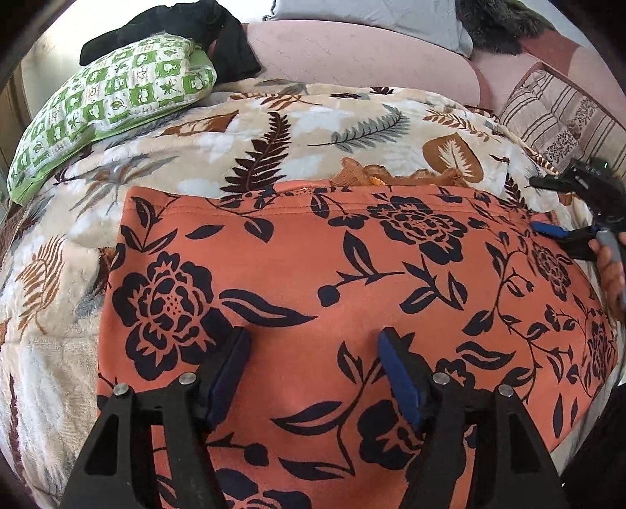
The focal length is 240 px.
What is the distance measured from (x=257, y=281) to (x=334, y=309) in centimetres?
4.3

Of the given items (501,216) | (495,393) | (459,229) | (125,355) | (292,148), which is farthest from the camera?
(292,148)

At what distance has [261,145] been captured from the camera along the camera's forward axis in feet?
0.866

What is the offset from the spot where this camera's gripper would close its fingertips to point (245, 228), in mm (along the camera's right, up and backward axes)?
(-42, 60, -17)

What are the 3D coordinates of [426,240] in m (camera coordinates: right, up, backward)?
(0.076, 0.019, -0.147)

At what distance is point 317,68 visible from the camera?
38.7 centimetres

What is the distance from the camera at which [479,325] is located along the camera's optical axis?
12.0cm

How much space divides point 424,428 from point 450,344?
0.225ft

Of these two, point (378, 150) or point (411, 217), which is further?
point (378, 150)

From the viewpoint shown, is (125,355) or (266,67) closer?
(125,355)

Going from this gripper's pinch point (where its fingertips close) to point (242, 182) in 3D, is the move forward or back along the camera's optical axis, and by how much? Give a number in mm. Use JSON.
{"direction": "forward", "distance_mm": 94}

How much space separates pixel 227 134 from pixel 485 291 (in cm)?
33.4

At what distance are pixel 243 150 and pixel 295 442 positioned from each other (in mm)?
292

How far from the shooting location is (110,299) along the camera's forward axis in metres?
0.108

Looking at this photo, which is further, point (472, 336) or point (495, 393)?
point (472, 336)

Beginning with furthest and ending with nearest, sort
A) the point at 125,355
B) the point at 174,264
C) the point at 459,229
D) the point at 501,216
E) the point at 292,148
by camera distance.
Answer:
the point at 292,148, the point at 501,216, the point at 459,229, the point at 174,264, the point at 125,355

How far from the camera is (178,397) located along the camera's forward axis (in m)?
0.062

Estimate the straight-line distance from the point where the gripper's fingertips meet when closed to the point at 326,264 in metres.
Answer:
0.038

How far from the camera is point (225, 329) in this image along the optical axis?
113 mm

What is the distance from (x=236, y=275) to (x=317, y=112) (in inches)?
13.04

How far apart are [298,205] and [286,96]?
0.338 m

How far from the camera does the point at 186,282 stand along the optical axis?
125 millimetres

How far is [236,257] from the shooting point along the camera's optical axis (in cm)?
13.3

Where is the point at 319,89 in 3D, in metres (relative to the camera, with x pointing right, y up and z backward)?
(0.016, 0.381, -0.406)

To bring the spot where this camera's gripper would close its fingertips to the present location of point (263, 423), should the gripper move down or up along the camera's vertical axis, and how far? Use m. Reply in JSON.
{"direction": "down", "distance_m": 0.036}

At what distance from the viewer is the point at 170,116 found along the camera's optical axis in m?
0.331

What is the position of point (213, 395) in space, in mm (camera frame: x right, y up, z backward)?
(-33, -43, -68)
